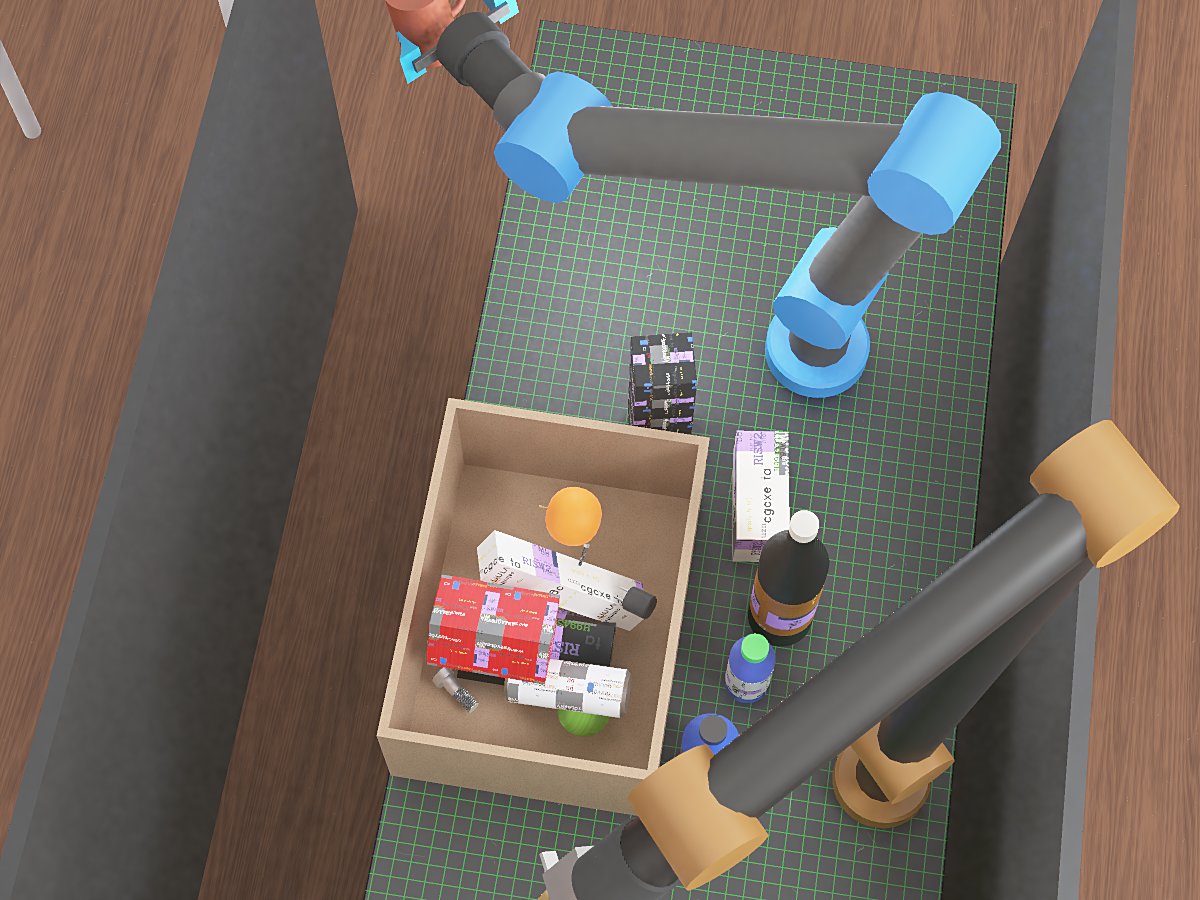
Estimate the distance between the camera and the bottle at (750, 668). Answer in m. 2.28 m from the camera.
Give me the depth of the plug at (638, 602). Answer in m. 2.30 m from the camera.
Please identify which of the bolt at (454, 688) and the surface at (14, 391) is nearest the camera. The bolt at (454, 688) is in front.
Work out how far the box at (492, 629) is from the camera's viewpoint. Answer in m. 2.20 m or so.
